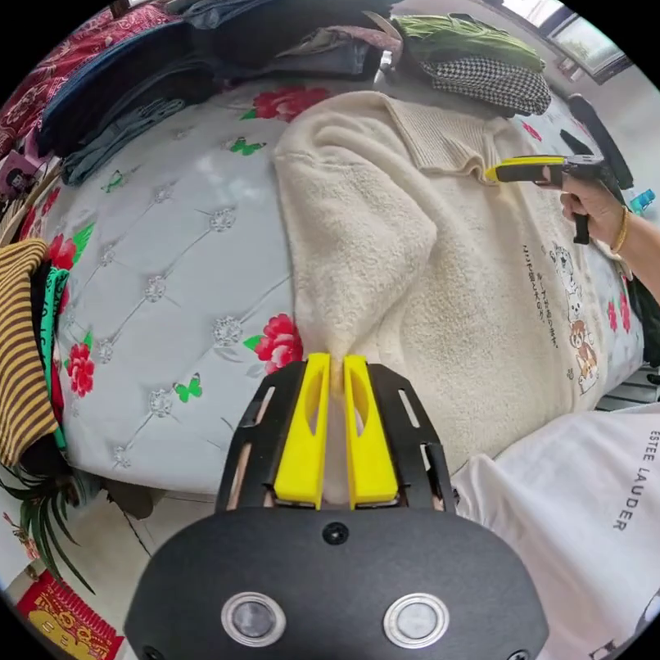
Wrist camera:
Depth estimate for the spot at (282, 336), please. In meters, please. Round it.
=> roughly 0.26 meters
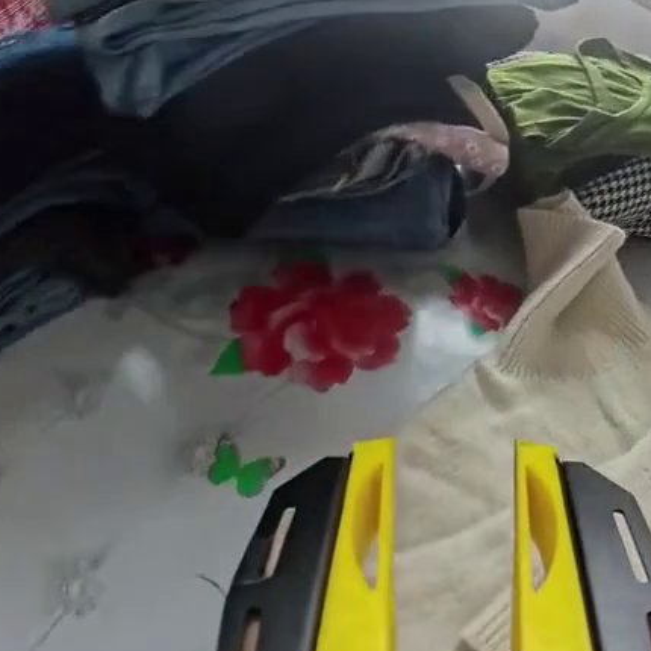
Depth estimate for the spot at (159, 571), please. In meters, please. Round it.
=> roughly 0.25 meters
